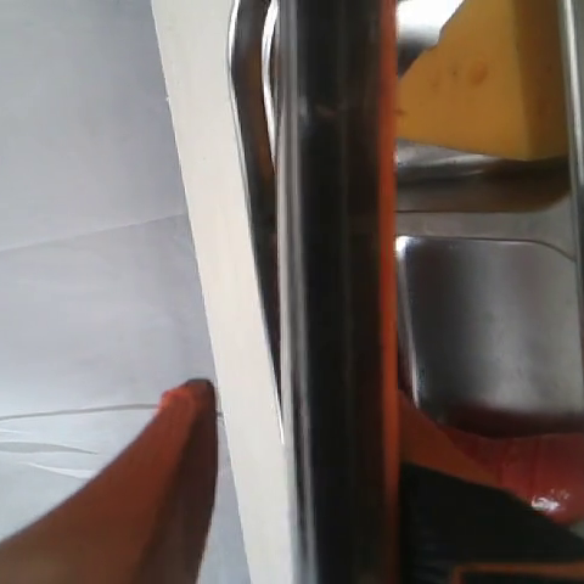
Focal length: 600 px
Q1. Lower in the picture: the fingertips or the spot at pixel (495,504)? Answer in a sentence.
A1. In the picture, the spot at pixel (495,504) appears lower than the fingertips.

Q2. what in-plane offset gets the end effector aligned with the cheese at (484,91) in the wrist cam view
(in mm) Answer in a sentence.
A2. It needs 49 mm right and 59 mm up.

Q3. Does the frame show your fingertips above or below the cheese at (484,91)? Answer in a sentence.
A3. In the frame, the fingertips are below the cheese at (484,91).

